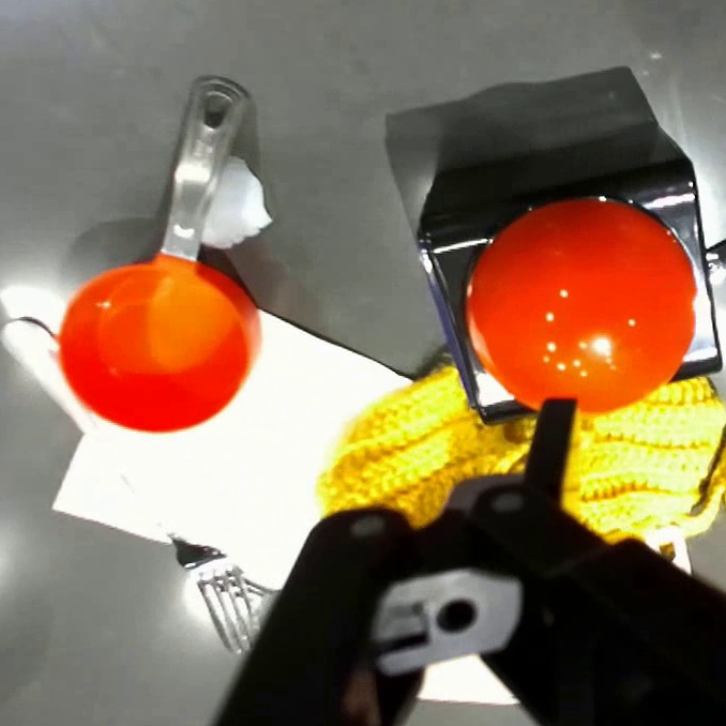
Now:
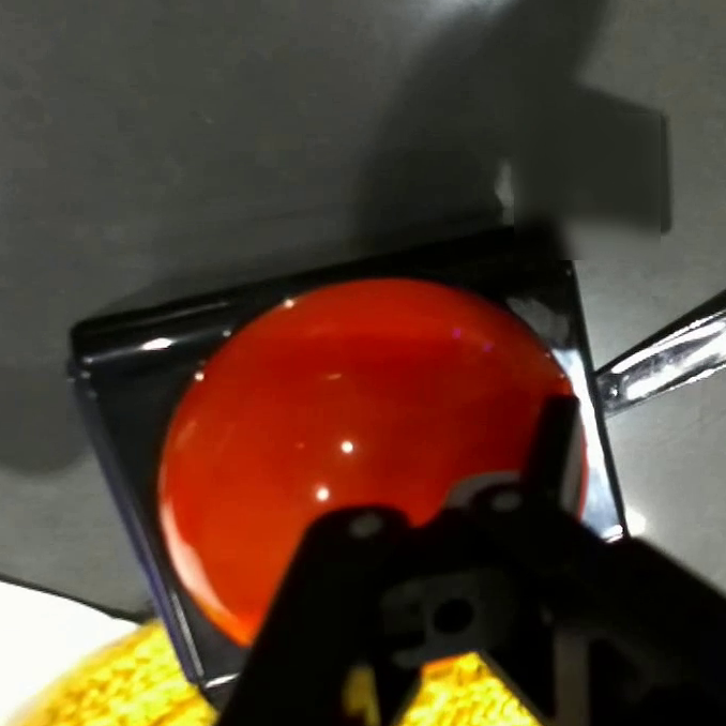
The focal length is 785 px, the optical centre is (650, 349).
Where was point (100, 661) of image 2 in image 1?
[392, 398]
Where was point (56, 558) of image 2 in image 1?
[369, 336]
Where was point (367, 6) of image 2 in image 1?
out of view
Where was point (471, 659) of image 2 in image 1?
[607, 427]
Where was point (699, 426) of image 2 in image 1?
out of view
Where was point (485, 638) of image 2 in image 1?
on the gripper
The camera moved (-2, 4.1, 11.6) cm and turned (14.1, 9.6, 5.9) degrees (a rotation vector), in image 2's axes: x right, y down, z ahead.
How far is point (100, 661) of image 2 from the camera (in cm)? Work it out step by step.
Same point in image 1: (392, 398)
Lens distortion: small
With the camera's turn undone = (392, 398) rotated by (-14.1, -9.6, -5.9) degrees = (235, 649)
Parallax in x = 235 - 100 = 135 px
Pixels from centre = 235 - 650 = -415 px
Depth = (focal length * move right - pixels from centre * move ahead) / parallax = (785 * (-2) - (-415) * 11.6) / 135 = (-1570 - (-4814)) / 135 = 3244 / 135 = 24.0 cm
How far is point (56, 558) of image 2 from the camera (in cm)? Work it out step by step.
Same point in image 1: (369, 336)
Lens distortion: small
With the camera's turn undone = (369, 336) rotated by (-14.1, -9.6, -5.9) degrees = (207, 580)
Parallax in x = 207 - 56 = 151 px
Pixels from centre = 207 - 650 = -443 px
Depth = (focal length * move right - pixels from centre * move ahead) / parallax = (785 * (-2) - (-443) * 11.6) / 151 = (-1570 - (-5138.8)) / 151 = 3568.8 / 151 = 23.6 cm
